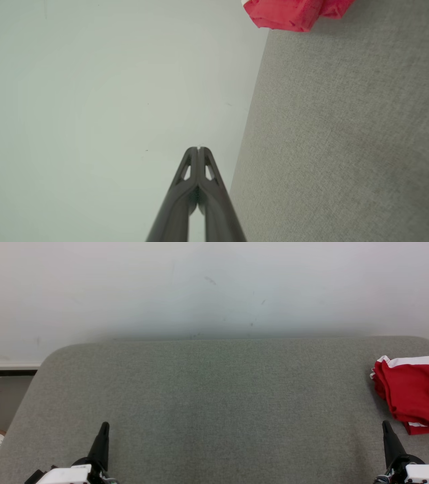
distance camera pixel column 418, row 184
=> 111 mm
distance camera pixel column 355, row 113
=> 157 mm
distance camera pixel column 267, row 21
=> 195 mm
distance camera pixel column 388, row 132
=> 131 mm
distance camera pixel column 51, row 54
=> 546 mm
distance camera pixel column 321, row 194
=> 176 mm
